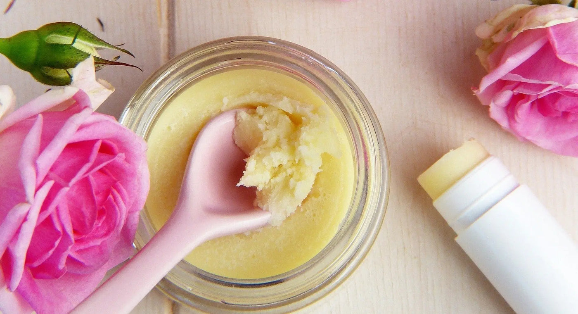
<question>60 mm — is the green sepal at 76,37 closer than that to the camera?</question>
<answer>No.</answer>
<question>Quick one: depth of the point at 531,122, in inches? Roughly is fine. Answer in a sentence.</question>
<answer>The camera sees the point at 531,122 at a depth of 6 in.</answer>
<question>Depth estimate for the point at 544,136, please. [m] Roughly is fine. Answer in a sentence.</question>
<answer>From where the picture was taken, the point at 544,136 is about 0.15 m away.</answer>
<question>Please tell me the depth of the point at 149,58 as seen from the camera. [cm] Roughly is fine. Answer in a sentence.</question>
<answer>The range from the camera to the point at 149,58 is 16 cm.</answer>
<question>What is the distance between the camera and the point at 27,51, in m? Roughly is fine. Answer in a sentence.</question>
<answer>The range from the camera to the point at 27,51 is 0.12 m.</answer>
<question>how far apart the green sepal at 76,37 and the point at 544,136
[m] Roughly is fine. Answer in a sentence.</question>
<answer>The green sepal at 76,37 and the point at 544,136 are 0.12 m apart.</answer>
